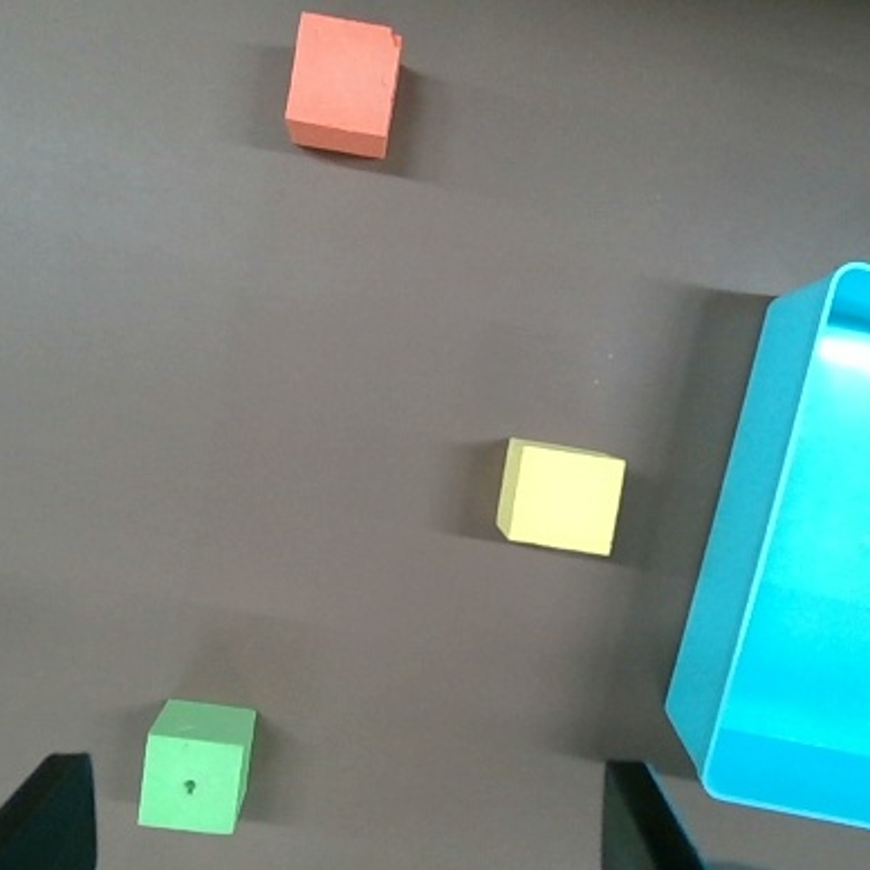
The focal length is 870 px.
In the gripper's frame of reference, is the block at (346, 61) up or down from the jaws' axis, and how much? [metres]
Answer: Move the gripper 0.251 m up.
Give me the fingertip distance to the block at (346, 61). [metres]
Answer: My estimate: 0.444 m.
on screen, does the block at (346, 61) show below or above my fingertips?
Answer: The block at (346, 61) appears above the fingertips in the camera image.
